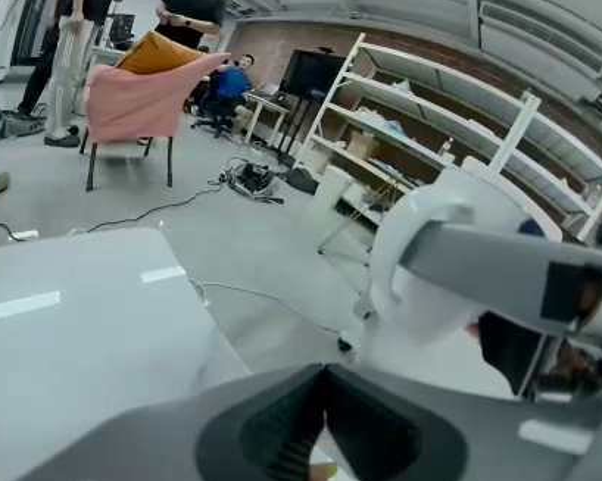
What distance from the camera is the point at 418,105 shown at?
186.4 centimetres

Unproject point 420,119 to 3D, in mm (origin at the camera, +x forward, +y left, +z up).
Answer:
(2275, -1398, 1474)

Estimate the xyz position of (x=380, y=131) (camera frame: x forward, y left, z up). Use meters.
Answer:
(2.165, -0.831, 1.180)

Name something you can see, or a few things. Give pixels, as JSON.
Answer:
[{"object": "bowl", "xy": [440, 305]}]

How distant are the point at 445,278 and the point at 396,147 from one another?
9.194 ft

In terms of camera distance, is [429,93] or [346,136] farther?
[346,136]

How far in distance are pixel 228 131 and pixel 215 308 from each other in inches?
129.15

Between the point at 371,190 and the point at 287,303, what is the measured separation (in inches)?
71.30

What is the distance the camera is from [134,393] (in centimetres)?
14.4

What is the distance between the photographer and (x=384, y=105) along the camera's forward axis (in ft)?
8.24

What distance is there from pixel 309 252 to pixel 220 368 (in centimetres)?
117.4

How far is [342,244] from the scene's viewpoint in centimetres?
165.1

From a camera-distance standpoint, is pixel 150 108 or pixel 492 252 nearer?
pixel 492 252

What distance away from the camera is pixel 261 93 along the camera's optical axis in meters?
3.41

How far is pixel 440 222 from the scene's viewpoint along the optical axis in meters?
0.08

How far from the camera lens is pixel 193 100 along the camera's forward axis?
385.7 centimetres

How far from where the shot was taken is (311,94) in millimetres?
2802

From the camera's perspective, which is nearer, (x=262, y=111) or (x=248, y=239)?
(x=248, y=239)
